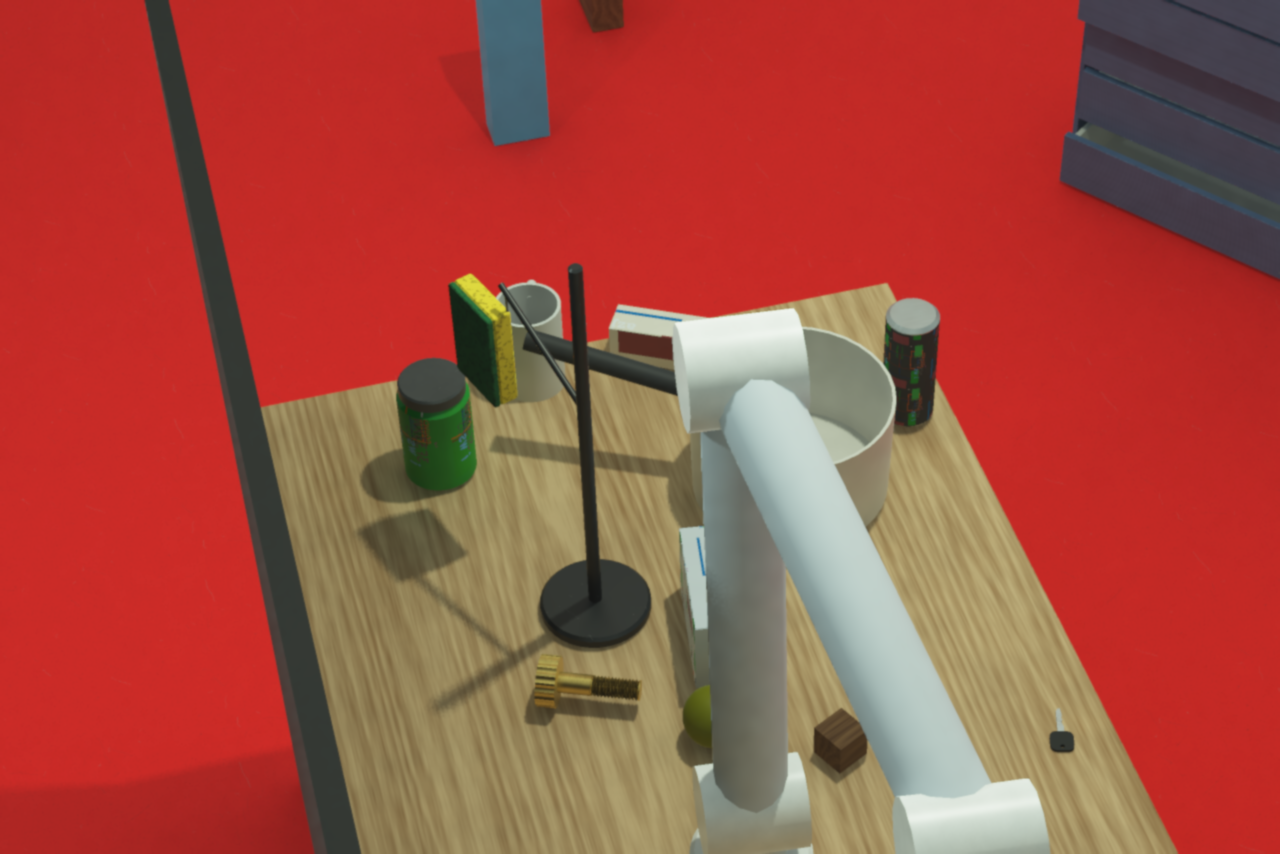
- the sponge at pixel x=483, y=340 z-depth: 2.29 meters
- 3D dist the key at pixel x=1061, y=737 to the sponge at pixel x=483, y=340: 0.63 meters
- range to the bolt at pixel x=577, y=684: 2.29 meters
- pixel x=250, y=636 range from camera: 3.22 meters
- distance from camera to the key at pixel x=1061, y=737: 2.27 meters
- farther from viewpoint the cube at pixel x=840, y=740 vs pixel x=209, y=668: pixel x=209, y=668
